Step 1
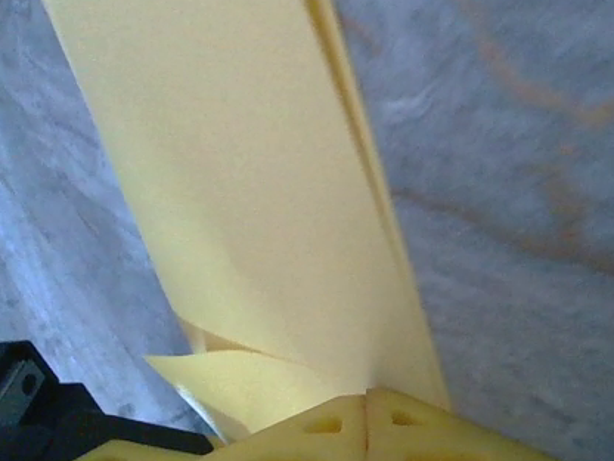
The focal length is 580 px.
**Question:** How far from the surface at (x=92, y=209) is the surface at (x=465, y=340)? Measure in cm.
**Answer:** ~15.8 cm

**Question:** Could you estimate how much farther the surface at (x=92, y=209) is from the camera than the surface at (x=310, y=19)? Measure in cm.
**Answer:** ~12.8 cm

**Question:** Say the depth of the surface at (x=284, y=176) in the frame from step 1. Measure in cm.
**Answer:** ~9.0 cm

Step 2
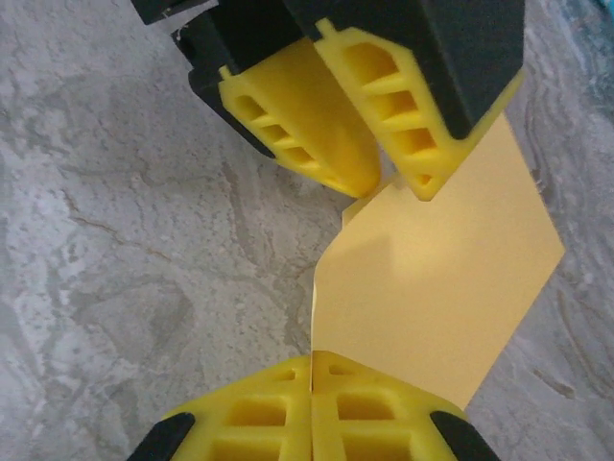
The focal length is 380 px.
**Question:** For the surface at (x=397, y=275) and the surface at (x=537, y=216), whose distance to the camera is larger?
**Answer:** the surface at (x=537, y=216)

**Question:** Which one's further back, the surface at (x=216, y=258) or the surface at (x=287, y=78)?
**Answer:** the surface at (x=216, y=258)

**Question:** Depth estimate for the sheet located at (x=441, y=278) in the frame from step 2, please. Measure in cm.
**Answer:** ~14.2 cm

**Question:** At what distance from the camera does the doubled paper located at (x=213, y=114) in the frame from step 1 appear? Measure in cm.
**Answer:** ~10.0 cm

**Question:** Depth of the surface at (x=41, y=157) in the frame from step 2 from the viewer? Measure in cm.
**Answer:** ~13.9 cm

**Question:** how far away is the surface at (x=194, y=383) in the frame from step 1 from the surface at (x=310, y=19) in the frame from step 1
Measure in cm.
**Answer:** ~12.6 cm

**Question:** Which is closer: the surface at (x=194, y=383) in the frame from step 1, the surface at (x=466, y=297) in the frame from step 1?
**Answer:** the surface at (x=466, y=297) in the frame from step 1

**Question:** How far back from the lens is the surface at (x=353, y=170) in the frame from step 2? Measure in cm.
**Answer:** ~13.2 cm

